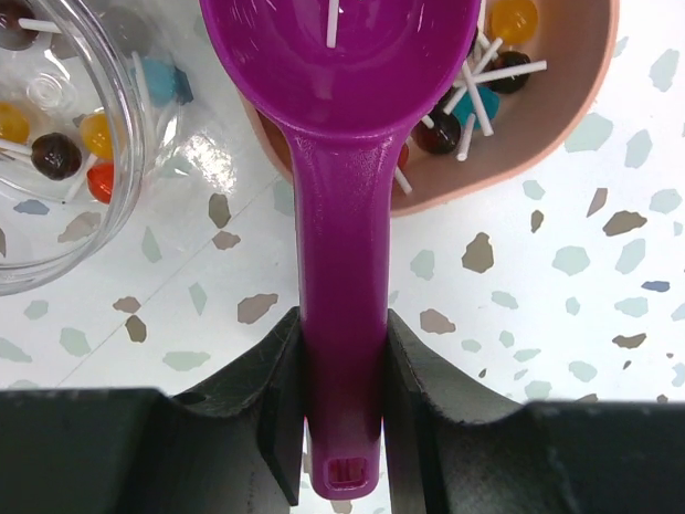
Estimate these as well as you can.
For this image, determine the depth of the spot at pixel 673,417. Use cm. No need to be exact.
3 centimeters
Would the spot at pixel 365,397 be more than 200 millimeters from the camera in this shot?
no
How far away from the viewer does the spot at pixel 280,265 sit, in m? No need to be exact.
0.18 meters
